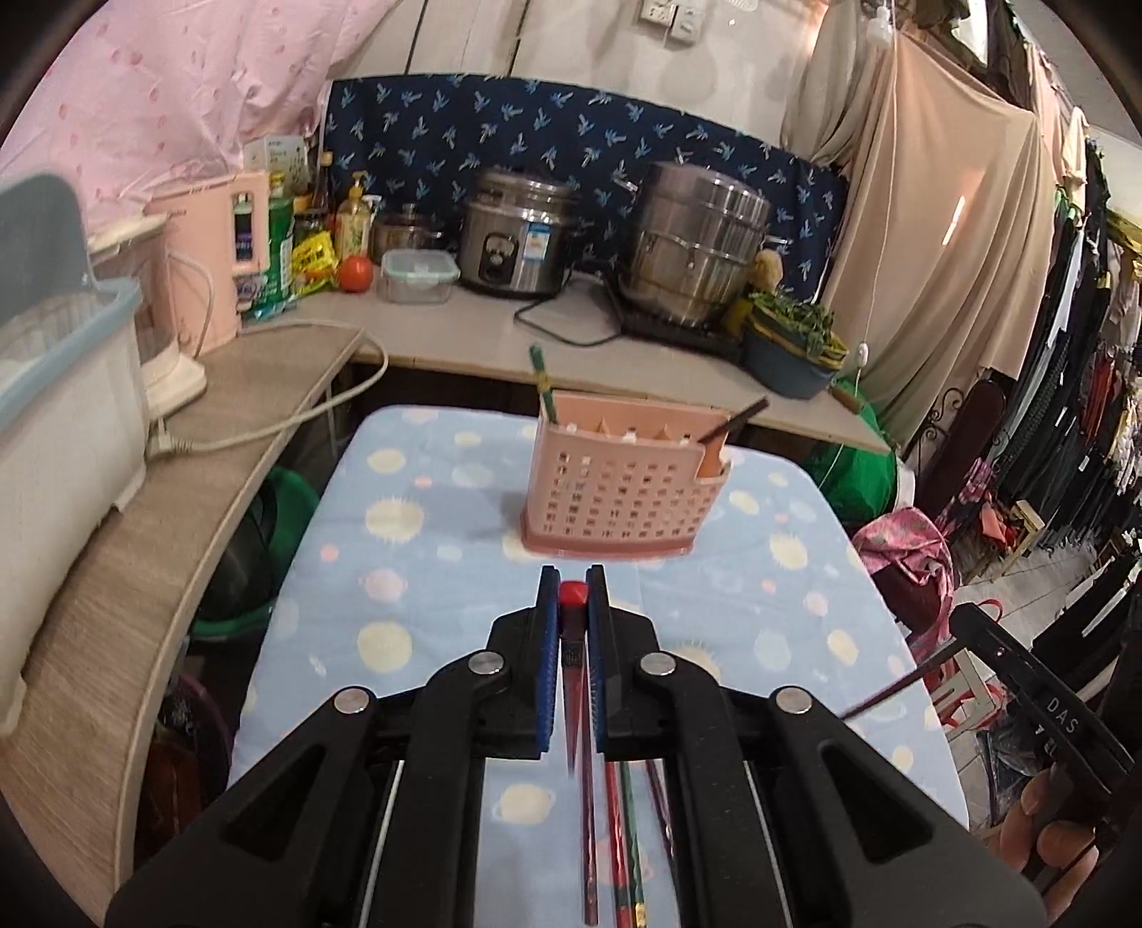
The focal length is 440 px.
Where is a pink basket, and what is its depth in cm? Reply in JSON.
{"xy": [616, 485], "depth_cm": 37.7}
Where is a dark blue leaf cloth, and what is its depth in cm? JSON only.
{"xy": [422, 133], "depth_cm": 82.8}
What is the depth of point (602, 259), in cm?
112.7
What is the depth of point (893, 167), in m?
0.713
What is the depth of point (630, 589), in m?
0.408
